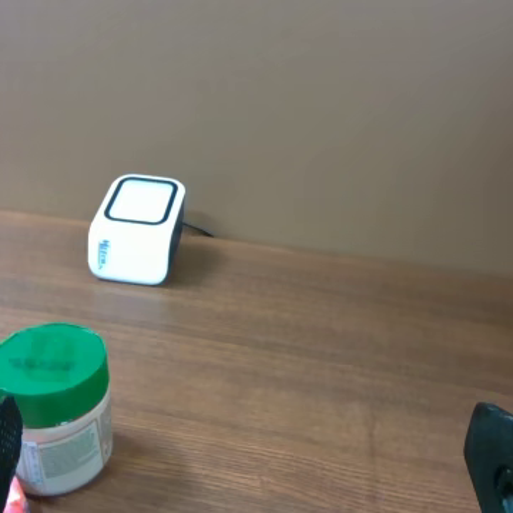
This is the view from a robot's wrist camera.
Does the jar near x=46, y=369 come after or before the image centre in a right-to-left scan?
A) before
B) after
B) after
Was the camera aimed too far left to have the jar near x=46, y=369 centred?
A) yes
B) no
B) no
